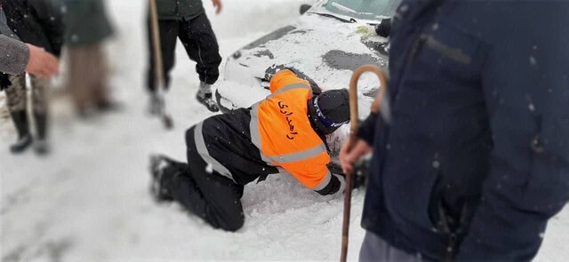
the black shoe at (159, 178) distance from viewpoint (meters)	4.12
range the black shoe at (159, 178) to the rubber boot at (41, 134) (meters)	0.69
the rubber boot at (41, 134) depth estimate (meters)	3.93
